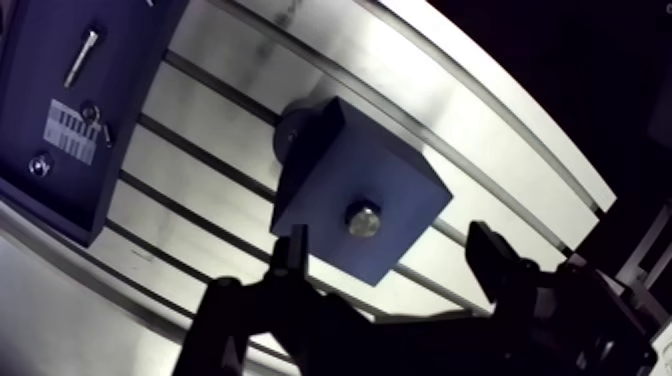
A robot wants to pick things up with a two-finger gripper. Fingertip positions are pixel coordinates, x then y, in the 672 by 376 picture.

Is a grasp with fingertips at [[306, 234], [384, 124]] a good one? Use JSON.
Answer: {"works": true}

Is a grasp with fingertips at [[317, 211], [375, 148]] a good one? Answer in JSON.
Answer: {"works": false, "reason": "too_narrow"}

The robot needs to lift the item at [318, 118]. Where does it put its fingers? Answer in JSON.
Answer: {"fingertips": [[302, 239], [391, 123]]}

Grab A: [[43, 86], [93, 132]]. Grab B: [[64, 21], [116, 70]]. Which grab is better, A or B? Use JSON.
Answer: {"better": "B", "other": "misses"}

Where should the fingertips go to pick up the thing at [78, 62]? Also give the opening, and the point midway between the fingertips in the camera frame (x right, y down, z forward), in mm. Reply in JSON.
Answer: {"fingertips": [[67, 37], [108, 66]], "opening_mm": 43, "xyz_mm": [-162, -97, 216]}

